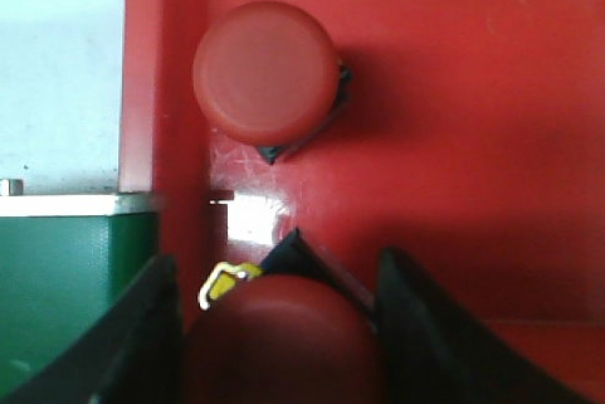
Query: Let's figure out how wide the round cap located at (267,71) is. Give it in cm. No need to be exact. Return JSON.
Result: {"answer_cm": 4}
